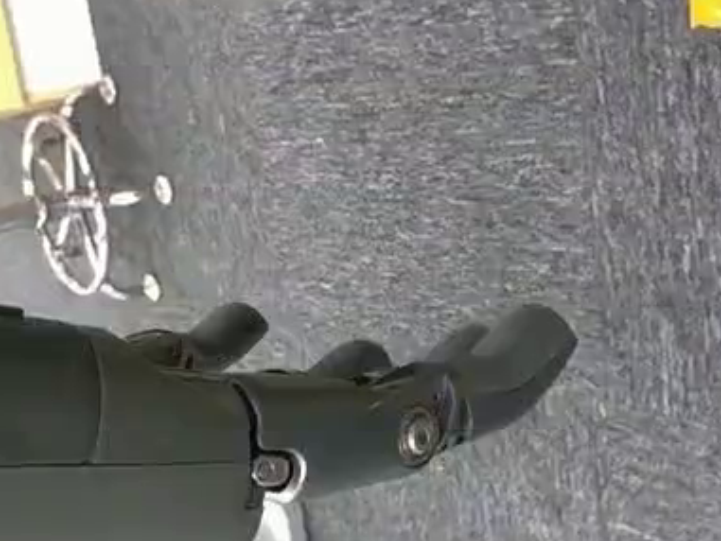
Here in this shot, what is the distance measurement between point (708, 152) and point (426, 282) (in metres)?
0.31

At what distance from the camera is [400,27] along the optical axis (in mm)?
729

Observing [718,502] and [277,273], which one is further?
[277,273]

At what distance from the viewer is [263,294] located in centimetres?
101.7

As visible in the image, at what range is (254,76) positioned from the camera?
89.9 centimetres

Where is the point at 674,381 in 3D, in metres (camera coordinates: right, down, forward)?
(0.241, 0.085, 0.634)

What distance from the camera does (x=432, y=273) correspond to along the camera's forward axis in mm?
793

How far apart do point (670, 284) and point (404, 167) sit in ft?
0.90

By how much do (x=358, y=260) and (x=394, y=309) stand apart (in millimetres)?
65

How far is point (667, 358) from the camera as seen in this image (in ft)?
2.07

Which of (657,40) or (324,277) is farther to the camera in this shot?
(324,277)

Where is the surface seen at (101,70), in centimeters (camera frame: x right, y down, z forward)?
(-36.9, -28.4, 115.0)

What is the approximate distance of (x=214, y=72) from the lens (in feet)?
3.13

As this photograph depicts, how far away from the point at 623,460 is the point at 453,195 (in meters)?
0.27

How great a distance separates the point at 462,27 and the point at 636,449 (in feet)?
1.24

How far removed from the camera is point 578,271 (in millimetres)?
668

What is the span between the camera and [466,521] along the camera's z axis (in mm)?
868

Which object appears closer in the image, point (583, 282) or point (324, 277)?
point (583, 282)

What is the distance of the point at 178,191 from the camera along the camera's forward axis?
109.1cm

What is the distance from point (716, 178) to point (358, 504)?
24.25 inches

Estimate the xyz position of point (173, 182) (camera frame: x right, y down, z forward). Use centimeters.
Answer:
(-25.2, -11.9, 109.5)
